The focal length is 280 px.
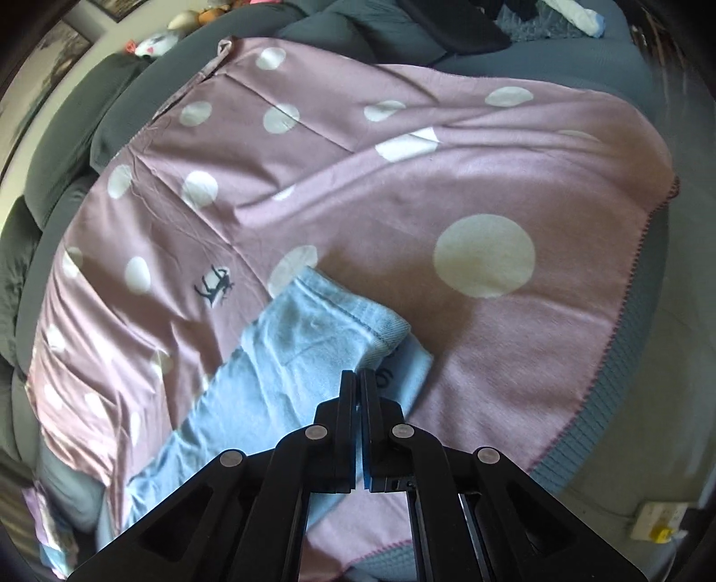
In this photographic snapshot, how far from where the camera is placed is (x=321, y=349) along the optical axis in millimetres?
169

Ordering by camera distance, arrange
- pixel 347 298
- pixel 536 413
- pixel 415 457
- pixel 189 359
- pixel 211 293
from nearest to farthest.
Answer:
pixel 415 457 → pixel 536 413 → pixel 347 298 → pixel 189 359 → pixel 211 293

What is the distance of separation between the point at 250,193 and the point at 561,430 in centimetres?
48.2

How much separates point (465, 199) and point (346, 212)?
12.5 centimetres

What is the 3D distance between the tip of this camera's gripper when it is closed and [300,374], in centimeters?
5.5

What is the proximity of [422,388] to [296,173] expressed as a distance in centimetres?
37.1

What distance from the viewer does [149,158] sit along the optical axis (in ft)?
1.113

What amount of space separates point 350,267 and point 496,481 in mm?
193

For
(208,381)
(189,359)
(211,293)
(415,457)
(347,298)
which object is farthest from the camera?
(211,293)

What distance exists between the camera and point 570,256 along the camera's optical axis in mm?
132

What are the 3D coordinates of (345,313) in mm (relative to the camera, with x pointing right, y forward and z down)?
(-7, 174, 4)

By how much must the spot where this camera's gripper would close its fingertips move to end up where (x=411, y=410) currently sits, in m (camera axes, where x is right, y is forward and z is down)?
(0.030, 0.019, 0.023)

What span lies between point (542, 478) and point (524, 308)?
95 millimetres

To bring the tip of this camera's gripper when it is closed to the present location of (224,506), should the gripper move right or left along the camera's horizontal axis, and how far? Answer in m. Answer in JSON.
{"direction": "left", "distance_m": 0.034}

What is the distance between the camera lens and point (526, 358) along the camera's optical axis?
12.7 centimetres

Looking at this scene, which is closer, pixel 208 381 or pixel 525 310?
pixel 525 310

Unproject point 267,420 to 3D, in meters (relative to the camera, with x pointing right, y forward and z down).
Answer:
(-0.067, 0.188, 0.086)

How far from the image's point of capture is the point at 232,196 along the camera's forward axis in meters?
0.404

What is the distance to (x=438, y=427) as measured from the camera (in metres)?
0.137

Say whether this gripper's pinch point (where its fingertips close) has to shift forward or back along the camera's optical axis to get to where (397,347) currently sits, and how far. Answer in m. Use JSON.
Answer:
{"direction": "forward", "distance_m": 0.026}

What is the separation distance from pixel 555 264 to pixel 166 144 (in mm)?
582

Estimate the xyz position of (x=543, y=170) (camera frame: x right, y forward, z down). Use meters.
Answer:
(0.146, 0.161, -0.107)

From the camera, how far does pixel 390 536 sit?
0.398 ft

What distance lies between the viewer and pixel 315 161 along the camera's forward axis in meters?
0.378

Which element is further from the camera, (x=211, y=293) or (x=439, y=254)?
(x=211, y=293)

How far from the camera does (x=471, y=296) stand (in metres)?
0.159

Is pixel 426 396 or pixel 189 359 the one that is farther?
pixel 189 359
